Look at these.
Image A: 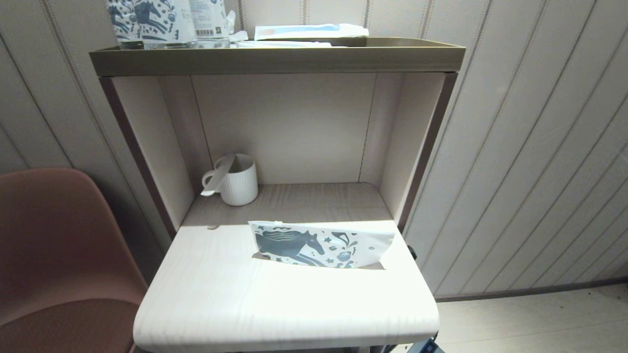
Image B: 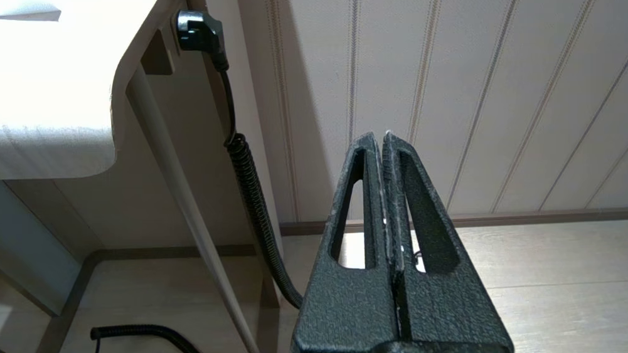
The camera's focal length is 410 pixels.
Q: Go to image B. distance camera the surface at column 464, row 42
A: 28.6 inches.
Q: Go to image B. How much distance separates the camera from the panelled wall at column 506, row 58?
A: 29.9 inches.
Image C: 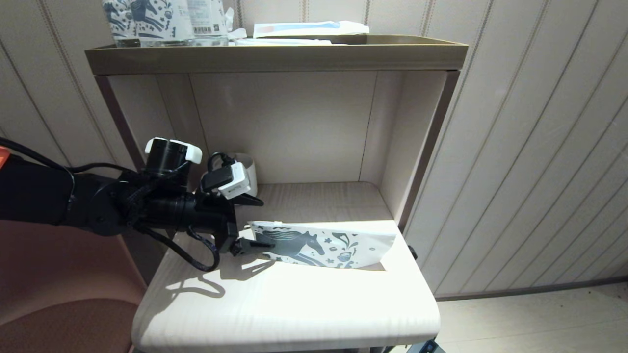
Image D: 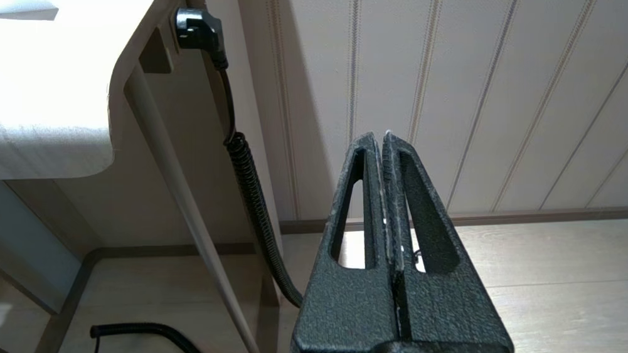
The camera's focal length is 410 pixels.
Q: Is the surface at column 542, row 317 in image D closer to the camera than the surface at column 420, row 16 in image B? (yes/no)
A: No.
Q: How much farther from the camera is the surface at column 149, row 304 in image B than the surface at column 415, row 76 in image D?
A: 18.9 inches.
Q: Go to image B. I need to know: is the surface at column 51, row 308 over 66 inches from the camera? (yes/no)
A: No.
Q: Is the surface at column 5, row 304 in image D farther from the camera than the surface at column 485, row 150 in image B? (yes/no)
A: Yes.
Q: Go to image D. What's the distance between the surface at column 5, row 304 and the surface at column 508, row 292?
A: 59.3 inches.
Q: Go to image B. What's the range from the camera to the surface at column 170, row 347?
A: 46.5 inches.
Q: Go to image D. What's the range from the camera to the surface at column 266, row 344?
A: 44.3 inches.
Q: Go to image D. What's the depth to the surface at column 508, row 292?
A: 47.0 inches.
